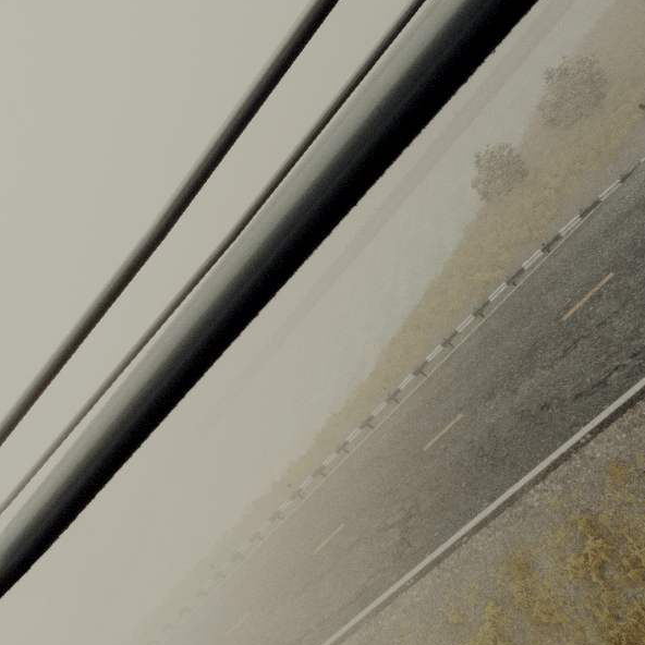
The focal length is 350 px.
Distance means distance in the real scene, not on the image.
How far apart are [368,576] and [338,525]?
316cm

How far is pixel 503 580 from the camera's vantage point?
954cm

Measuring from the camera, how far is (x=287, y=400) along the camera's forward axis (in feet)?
114

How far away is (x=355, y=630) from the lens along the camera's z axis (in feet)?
40.3

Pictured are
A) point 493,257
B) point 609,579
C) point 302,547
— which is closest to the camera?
point 609,579

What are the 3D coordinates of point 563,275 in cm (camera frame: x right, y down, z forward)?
(985, -193, 1403)

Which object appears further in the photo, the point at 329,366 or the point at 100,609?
the point at 100,609

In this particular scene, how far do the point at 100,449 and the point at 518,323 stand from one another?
16.4 meters

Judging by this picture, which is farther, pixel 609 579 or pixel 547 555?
pixel 547 555

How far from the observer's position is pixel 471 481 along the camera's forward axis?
11.9 m

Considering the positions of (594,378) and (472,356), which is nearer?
(594,378)

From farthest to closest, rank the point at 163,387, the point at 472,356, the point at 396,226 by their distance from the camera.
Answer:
the point at 396,226 → the point at 472,356 → the point at 163,387

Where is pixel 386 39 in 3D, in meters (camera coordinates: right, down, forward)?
(0.44, -1.96, 2.43)

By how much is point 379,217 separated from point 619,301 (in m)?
34.9

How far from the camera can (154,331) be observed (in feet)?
10.6

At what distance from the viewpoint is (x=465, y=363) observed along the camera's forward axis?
1564cm

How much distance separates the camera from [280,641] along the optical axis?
48.2 feet

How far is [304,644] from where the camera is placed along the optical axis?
13.6 meters

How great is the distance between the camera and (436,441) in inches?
559
